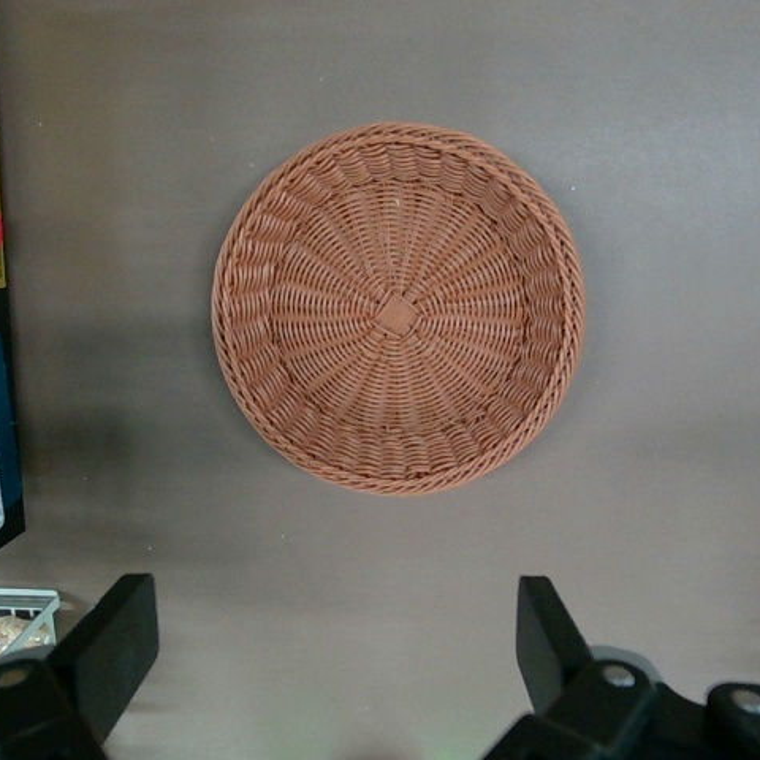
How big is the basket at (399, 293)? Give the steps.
True size ~ 29.1 cm
Opposite edges: (212, 309), (583, 309)
Apparent size = 583 - 212 = 371 px
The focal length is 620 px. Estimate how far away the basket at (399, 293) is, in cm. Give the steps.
Depth = focal length * true size / apparent size = 620 * 29.1 / 371 = 48.6 cm
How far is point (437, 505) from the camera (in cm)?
58.1
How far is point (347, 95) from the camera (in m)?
0.495
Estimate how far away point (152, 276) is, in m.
0.540
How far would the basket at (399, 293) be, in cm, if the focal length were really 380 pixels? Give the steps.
Depth = focal length * true size / apparent size = 380 * 29.1 / 371 = 29.8 cm
